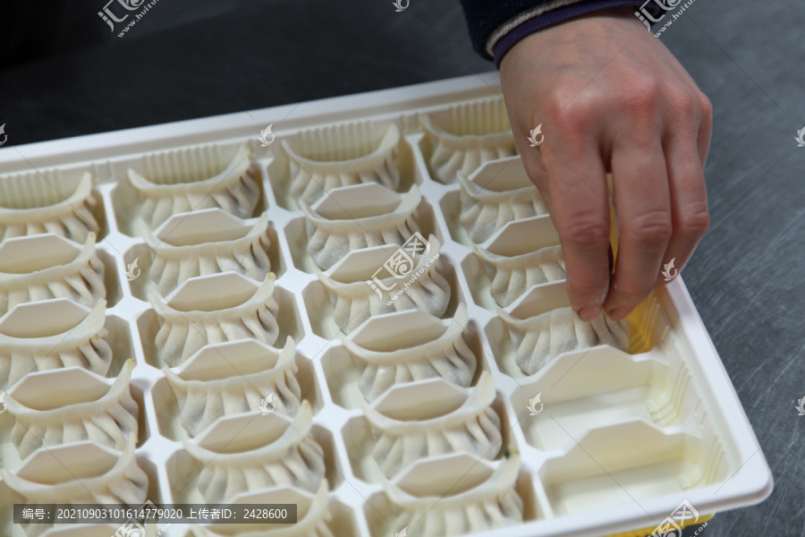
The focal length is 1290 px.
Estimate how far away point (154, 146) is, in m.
0.639
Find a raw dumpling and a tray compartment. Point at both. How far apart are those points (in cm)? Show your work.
Raw dumpling: pixel (234, 382), depth ≈ 57.3 cm
Tray compartment: pixel (187, 185), depth ≈ 63.3 cm
Difference in the image plane ≈ 9.6 cm
Depth difference = 63.3 - 57.3 = 6.0 cm
Total distance = √(difference in the image plane² + depth difference²) = √(9.6² + 6.0²) = 11.3 cm
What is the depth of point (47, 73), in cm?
75.9
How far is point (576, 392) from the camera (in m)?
0.590
